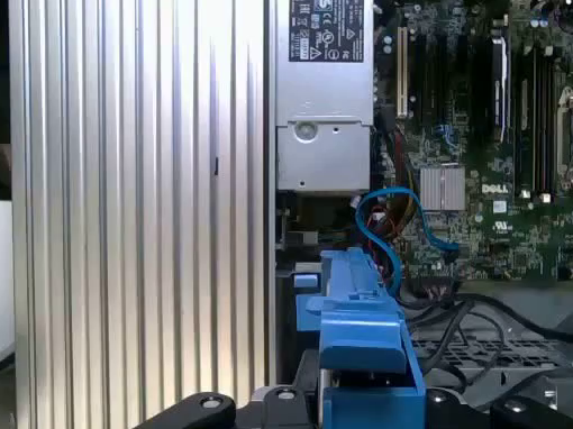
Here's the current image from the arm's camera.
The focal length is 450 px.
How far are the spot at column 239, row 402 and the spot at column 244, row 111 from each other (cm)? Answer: 30.7 cm.
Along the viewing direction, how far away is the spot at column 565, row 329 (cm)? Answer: 38.1 cm.
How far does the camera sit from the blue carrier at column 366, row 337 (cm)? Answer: 10.4 cm.
